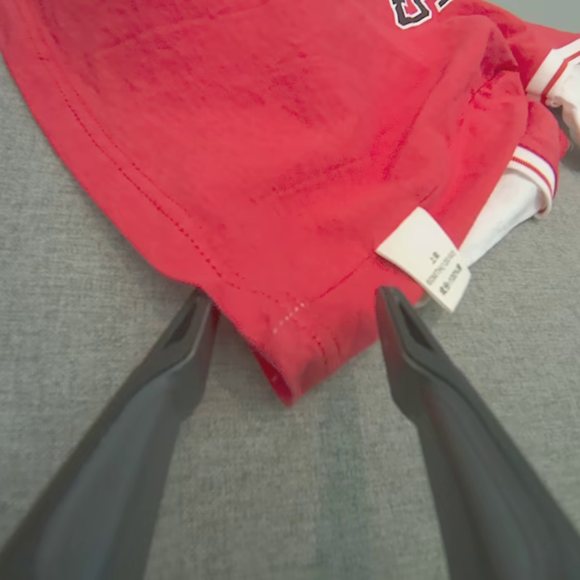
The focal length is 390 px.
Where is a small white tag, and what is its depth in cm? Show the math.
Location: (419, 248)
Edge pixels: (396, 228), (466, 285)
Size in the image = √((466 − 396)² + (285 − 228)²) = 90 px
Physical size ≈ 3.0 cm
Depth = focal length × physical size / size in the image = 390 × 3.0 / 90 = 13.0 cm
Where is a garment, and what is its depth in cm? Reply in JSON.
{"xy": [258, 123], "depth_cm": 14.4}
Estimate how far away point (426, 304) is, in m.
0.141
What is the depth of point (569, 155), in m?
0.240
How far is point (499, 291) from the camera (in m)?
0.156
